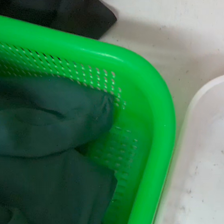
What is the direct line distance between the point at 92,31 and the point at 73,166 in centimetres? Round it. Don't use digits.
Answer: Sixteen centimetres.
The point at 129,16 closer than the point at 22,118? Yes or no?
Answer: No.
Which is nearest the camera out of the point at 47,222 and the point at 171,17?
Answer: The point at 47,222.
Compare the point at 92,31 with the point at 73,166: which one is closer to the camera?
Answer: The point at 73,166.
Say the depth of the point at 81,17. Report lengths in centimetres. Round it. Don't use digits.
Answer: Thirty-three centimetres.
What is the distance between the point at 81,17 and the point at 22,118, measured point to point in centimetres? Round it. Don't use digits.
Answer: Fourteen centimetres.
